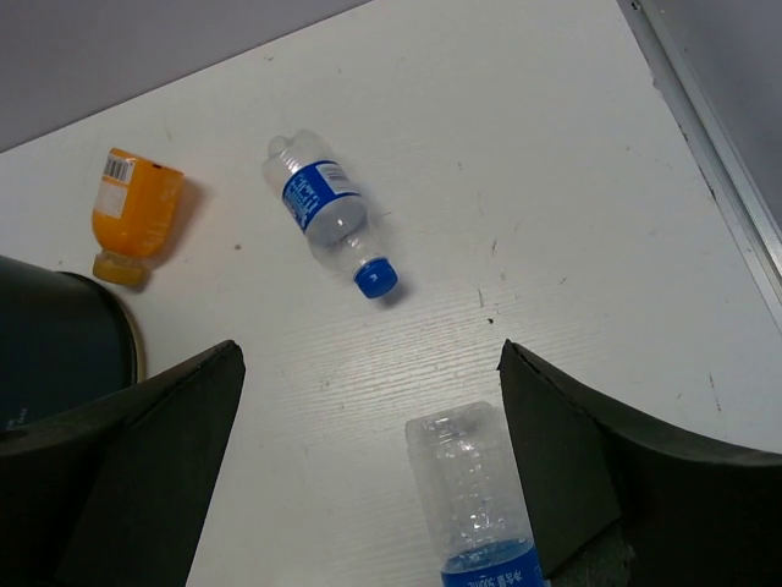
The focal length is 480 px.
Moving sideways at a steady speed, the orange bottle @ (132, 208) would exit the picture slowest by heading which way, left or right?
right
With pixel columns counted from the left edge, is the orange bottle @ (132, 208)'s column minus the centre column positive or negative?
negative
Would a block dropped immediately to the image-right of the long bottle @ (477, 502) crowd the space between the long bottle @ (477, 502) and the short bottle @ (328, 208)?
no
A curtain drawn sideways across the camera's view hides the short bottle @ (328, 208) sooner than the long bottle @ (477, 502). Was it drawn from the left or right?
left
